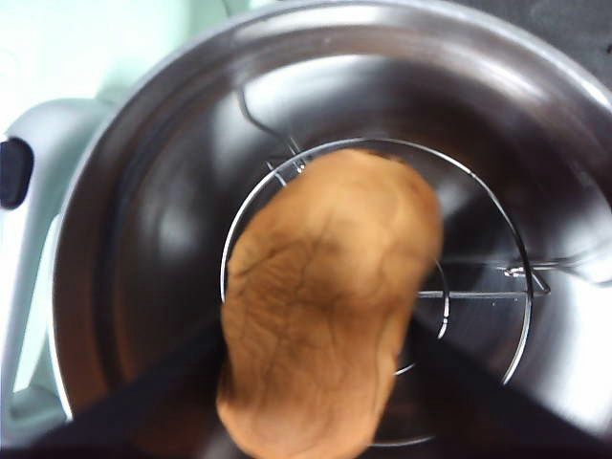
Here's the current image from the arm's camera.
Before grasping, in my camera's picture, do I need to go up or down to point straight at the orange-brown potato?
Up, toward the orange-brown potato.
